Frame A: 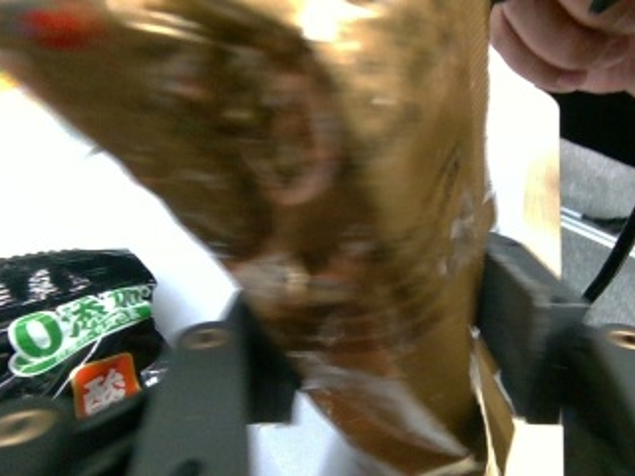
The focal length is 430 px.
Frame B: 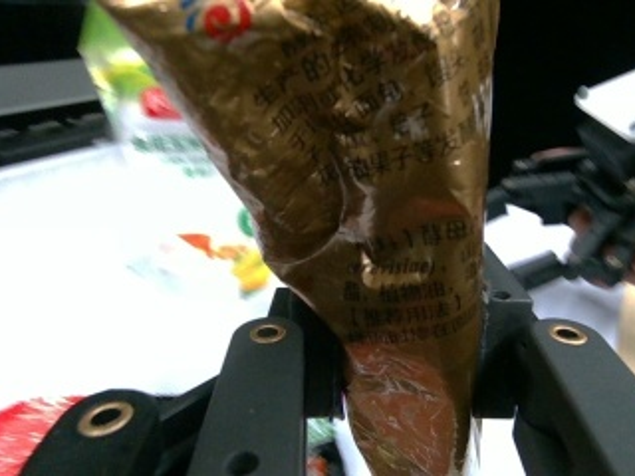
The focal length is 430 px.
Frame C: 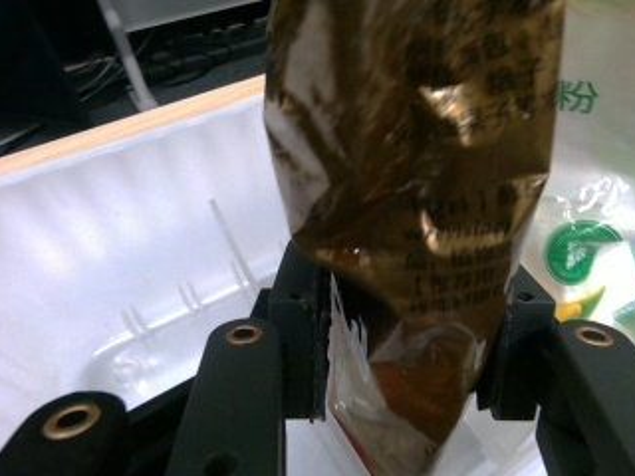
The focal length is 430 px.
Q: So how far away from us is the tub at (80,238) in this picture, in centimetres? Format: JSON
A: {"value_cm": 16.4}
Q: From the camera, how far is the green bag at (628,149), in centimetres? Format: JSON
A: {"value_cm": 11.3}
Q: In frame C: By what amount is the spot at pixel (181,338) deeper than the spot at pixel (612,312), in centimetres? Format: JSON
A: {"value_cm": 5.8}
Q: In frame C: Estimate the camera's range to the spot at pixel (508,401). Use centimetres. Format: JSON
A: {"value_cm": 7.8}
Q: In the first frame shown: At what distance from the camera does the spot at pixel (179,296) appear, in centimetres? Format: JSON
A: {"value_cm": 17.8}
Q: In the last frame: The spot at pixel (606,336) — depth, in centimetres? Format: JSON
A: {"value_cm": 6.7}
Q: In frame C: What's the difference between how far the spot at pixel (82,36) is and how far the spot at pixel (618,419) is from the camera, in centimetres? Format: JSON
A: {"value_cm": 150.0}
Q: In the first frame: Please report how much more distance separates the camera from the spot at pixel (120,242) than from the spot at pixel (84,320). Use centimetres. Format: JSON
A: {"value_cm": 5.7}
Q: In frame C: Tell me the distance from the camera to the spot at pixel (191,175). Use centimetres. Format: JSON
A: {"value_cm": 17.1}
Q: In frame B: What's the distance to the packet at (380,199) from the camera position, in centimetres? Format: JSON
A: {"value_cm": 5.9}
